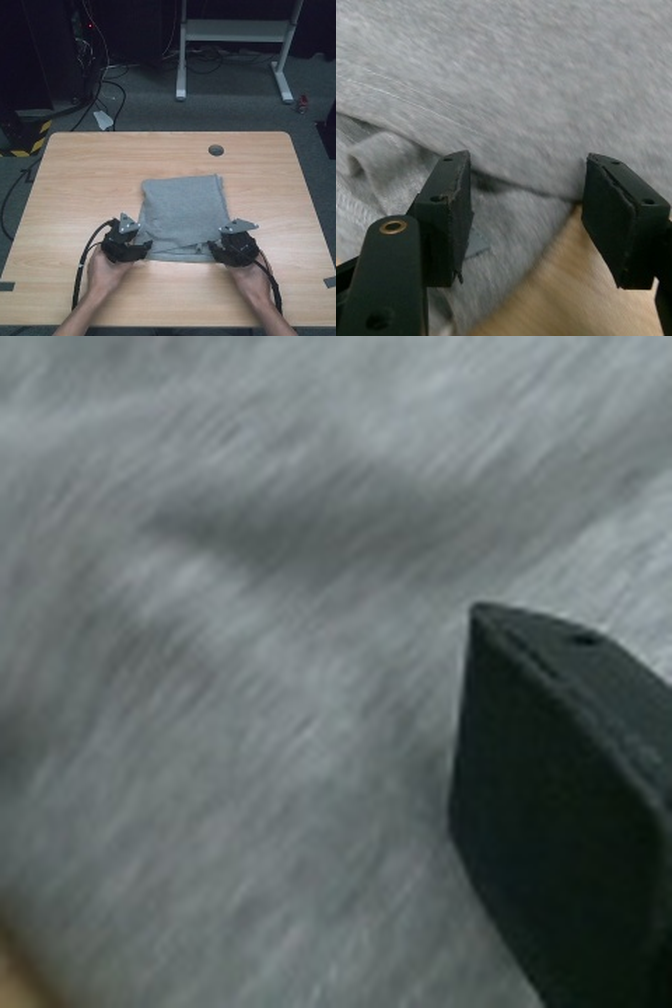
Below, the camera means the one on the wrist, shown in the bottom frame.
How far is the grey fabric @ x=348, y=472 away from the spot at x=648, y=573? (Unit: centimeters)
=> 2.9 centimeters.
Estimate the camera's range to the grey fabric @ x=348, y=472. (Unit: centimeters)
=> 10.2 centimeters.
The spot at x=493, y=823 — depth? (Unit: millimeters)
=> 93 millimeters.
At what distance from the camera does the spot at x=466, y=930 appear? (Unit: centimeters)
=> 9.6 centimeters.
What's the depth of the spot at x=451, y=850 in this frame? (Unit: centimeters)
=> 9.9 centimeters.
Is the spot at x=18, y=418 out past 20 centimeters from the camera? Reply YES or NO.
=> NO.
